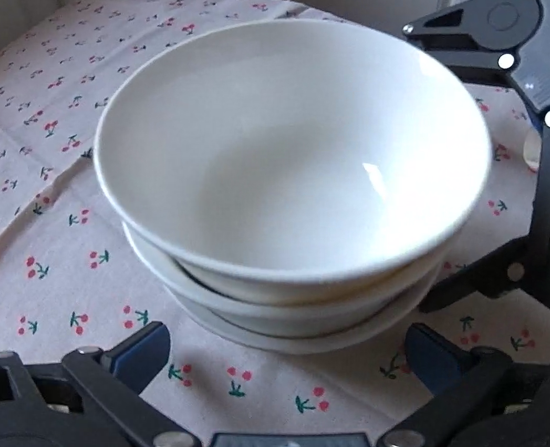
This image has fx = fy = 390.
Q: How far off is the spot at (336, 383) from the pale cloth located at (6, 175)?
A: 24.9 cm
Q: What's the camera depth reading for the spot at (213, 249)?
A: 13.6 cm
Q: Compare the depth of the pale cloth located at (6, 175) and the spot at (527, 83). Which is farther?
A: The pale cloth located at (6, 175)
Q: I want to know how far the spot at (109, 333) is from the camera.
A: 16.2 cm
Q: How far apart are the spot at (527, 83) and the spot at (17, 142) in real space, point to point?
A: 31.7 cm
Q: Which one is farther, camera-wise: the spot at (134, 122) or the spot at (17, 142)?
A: The spot at (17, 142)
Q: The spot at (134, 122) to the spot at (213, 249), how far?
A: 5.1 cm
